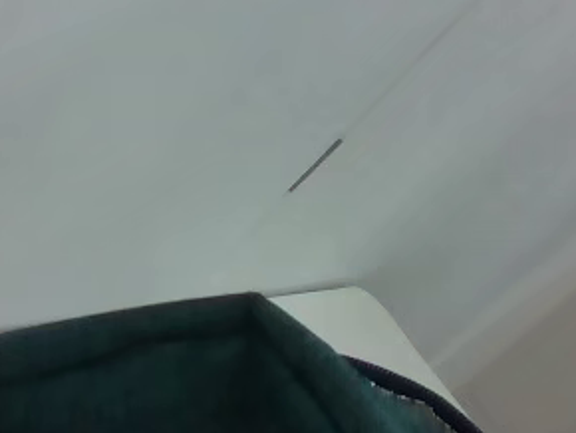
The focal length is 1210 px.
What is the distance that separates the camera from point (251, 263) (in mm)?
712

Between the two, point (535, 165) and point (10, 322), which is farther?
point (535, 165)

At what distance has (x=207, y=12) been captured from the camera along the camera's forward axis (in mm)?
442

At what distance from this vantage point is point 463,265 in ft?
3.455

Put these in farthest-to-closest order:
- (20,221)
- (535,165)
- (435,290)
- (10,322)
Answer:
1. (435,290)
2. (535,165)
3. (10,322)
4. (20,221)

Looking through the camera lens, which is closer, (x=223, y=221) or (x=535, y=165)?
(x=223, y=221)

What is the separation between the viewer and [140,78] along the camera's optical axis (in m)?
0.452

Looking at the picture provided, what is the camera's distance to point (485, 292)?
120.9 cm

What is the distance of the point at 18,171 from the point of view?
45.5 centimetres

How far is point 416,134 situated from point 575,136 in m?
0.255

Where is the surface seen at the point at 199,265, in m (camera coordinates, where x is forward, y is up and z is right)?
(0.661, -0.027, -0.048)

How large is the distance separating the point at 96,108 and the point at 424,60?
8.36 inches

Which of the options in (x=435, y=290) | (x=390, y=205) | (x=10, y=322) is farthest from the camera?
(x=435, y=290)

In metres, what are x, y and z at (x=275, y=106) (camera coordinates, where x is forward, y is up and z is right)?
(0.545, 0.050, -0.006)

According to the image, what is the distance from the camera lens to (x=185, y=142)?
521 mm

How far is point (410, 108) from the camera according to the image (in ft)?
2.141

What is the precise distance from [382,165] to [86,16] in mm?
331

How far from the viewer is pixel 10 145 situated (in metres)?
0.437

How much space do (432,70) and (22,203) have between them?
0.243 metres

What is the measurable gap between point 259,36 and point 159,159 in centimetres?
7.5

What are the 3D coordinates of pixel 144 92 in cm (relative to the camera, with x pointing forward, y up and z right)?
(46.3, 4.8, -5.5)

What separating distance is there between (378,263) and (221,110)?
0.388m
